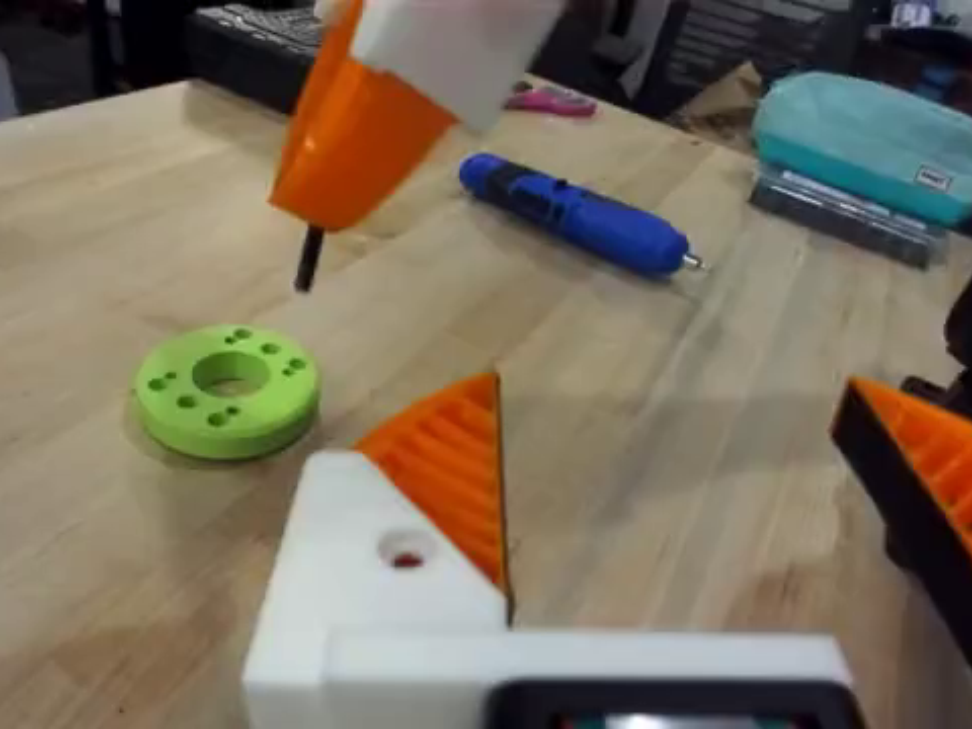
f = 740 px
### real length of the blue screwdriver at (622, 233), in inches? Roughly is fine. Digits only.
9

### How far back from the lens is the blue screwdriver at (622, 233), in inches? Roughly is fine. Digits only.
23

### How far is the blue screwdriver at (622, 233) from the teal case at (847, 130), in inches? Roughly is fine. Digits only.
13

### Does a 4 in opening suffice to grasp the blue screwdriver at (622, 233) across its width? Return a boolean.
true

